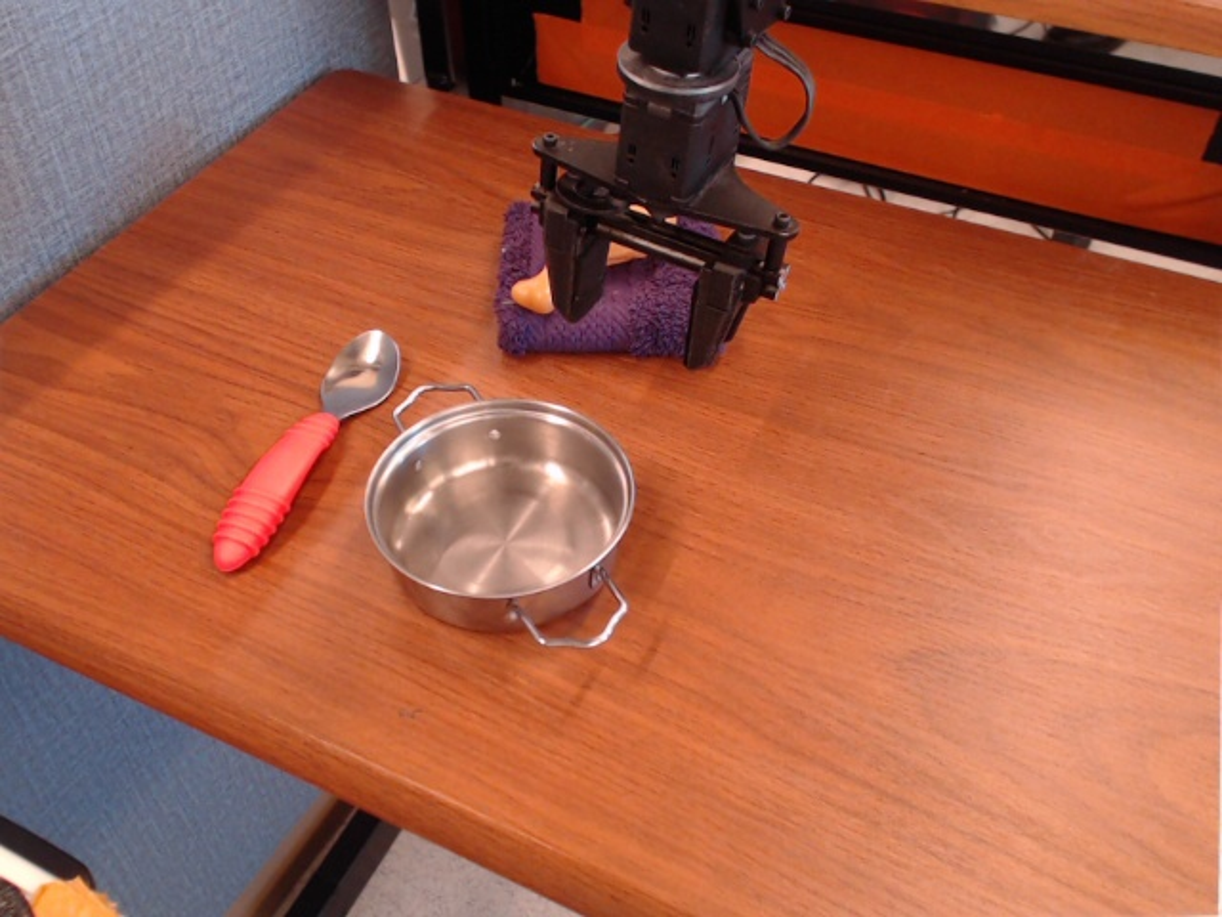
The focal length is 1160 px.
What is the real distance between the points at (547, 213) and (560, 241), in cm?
1.2
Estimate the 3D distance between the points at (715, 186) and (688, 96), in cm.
4.9
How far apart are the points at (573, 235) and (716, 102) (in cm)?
7.3
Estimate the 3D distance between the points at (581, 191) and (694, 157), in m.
0.053
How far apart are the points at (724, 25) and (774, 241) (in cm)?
7.3
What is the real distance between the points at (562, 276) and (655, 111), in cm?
8.1
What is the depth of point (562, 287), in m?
0.441
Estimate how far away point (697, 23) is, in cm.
35.3
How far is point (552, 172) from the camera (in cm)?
42.6
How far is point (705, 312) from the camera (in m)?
0.414
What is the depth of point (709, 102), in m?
0.376
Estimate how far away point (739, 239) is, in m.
0.405
